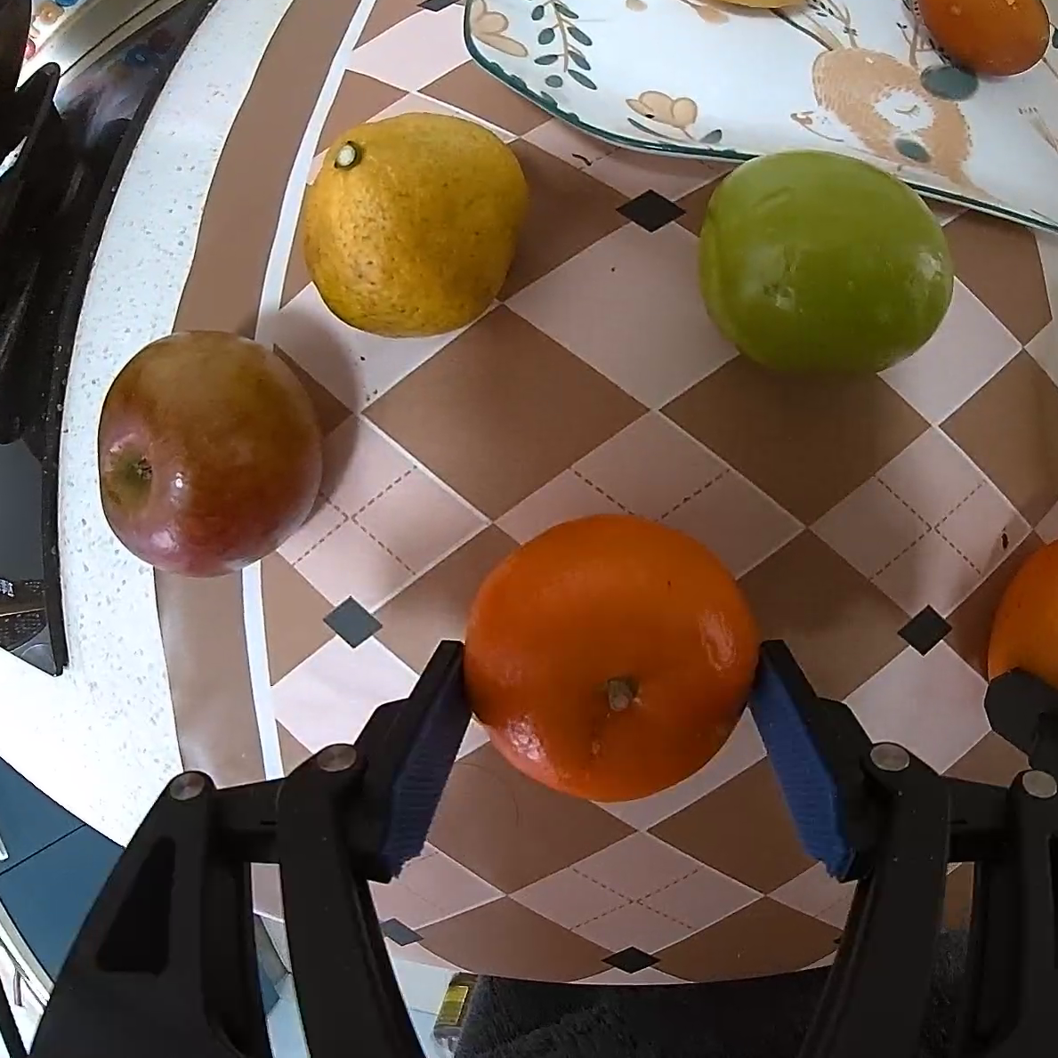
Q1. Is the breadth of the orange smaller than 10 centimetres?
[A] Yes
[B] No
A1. A

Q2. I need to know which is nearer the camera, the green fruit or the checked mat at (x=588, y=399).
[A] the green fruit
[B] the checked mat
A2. A

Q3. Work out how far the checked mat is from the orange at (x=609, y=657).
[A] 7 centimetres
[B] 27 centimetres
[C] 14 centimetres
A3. A

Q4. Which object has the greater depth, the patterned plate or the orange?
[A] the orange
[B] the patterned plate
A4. B

